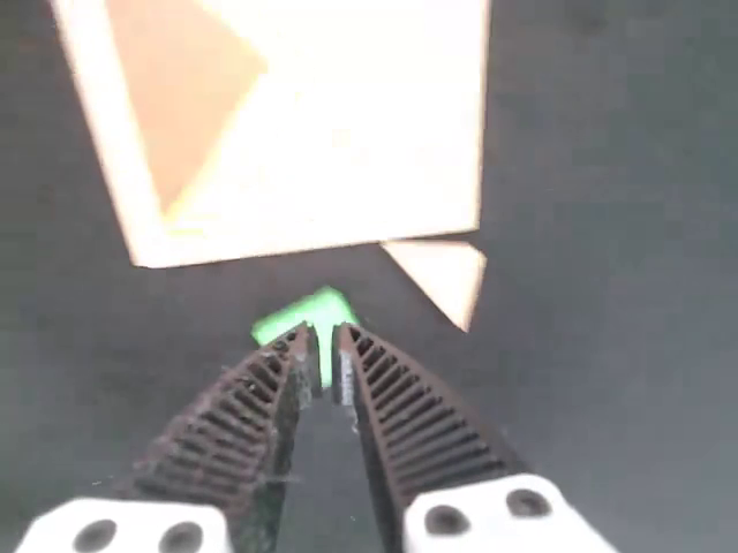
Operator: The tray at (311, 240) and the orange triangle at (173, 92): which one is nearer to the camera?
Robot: the orange triangle
